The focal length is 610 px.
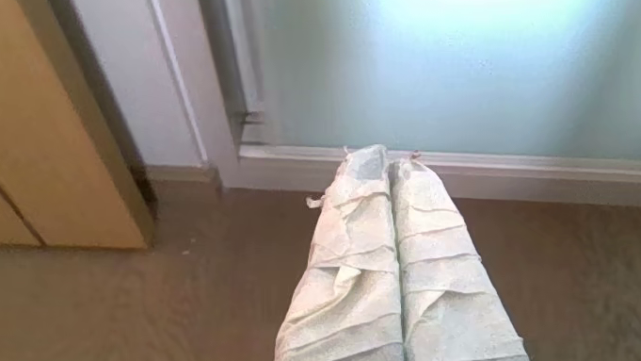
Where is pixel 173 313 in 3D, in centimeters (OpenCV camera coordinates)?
(-20.1, 18.3, 83.5)

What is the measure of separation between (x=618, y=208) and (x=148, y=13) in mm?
715

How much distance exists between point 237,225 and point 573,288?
1.602 ft

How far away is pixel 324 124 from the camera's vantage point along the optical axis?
0.864 m

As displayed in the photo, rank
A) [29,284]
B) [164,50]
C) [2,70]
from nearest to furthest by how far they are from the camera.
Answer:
[2,70], [164,50], [29,284]

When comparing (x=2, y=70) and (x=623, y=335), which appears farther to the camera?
(x=623, y=335)

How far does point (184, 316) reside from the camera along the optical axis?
83.2cm

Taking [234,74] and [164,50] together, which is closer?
[164,50]

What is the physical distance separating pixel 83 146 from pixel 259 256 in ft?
0.992

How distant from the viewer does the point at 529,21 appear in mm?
687

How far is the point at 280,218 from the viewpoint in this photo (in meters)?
0.925

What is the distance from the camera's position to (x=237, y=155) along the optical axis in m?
0.907

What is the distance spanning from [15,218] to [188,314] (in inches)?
10.56

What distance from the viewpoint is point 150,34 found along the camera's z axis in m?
0.703

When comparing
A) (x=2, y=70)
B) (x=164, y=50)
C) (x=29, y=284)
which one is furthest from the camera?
(x=29, y=284)

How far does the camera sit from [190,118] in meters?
0.825

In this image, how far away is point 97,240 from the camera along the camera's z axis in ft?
2.844

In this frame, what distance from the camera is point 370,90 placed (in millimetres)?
801

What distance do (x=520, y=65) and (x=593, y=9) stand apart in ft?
0.342

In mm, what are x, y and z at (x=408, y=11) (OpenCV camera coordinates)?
(99, -189, 692)

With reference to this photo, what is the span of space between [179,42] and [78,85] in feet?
0.426

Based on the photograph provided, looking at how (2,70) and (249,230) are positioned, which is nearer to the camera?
(2,70)

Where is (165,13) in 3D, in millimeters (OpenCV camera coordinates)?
(-173, -186, 689)
